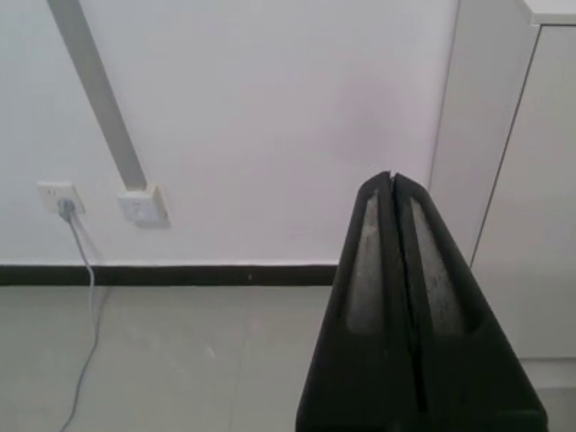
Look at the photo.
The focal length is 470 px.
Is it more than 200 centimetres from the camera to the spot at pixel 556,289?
No
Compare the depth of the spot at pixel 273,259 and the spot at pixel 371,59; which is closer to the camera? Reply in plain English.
From the camera's viewpoint, the closer of the spot at pixel 273,259 and the spot at pixel 371,59 is the spot at pixel 371,59.
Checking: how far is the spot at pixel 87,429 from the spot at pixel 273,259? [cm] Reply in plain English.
Between the spot at pixel 87,429 and the spot at pixel 273,259, the distance is 54.9 centimetres.
